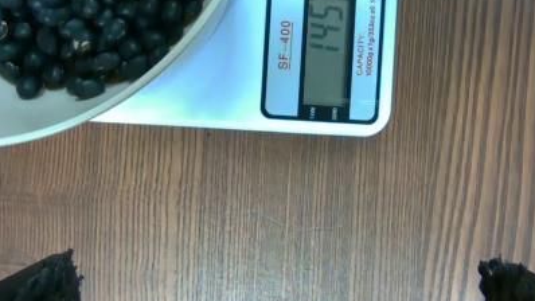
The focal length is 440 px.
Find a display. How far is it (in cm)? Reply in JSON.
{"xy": [324, 86], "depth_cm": 20.2}
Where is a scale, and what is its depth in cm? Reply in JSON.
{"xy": [288, 73], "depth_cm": 19.9}
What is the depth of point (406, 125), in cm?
22.2
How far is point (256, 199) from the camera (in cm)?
22.0
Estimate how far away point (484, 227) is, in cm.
22.5
